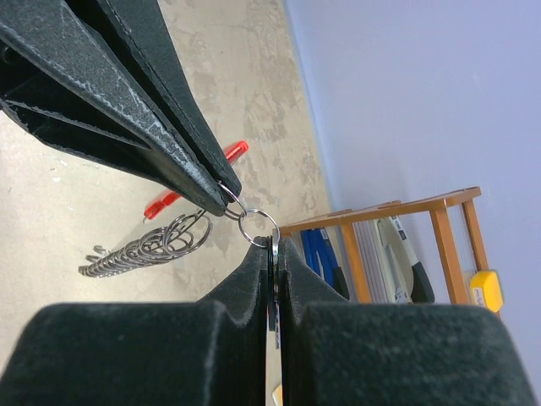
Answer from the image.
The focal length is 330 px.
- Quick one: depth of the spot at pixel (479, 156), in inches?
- 20.2 in
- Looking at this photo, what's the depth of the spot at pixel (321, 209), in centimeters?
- 68.0 cm
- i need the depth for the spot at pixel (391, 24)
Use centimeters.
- 58.3 cm
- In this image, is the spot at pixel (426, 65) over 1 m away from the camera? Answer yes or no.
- No
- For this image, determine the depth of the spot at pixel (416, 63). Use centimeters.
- 56.4 cm
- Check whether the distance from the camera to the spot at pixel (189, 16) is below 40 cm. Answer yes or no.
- No
